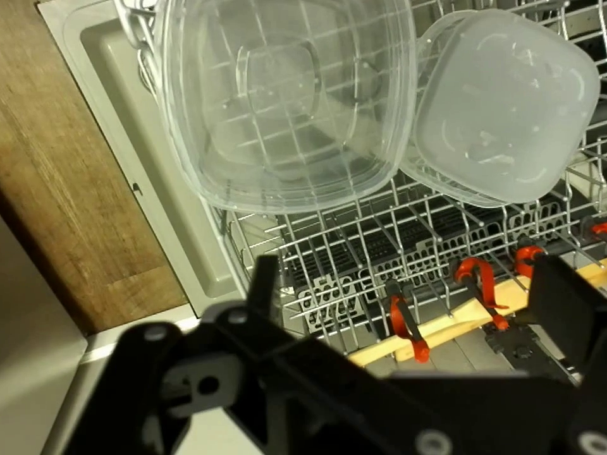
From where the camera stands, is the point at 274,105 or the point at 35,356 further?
the point at 35,356

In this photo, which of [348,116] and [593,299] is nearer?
[593,299]

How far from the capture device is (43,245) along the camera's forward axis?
3.334 feet

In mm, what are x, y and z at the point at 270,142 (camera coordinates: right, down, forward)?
(-31, -82, 446)

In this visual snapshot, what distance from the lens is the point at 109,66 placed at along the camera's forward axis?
729 millimetres

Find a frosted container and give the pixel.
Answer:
(508, 107)

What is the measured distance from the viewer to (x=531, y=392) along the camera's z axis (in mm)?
90

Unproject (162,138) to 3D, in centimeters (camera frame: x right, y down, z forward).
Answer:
(-23.4, -14.9, 78.2)

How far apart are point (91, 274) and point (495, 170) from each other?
940 millimetres

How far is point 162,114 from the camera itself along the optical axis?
0.297 m

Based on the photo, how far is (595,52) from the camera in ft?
1.539

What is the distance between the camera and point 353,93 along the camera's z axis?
0.399 metres

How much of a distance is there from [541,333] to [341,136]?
0.374 m

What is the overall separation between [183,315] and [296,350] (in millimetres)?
1054

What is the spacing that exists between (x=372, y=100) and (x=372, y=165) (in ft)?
0.172

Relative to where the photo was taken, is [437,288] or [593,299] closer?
[593,299]

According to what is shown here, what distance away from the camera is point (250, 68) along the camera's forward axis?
1.374 ft

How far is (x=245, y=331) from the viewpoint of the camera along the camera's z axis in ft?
0.364
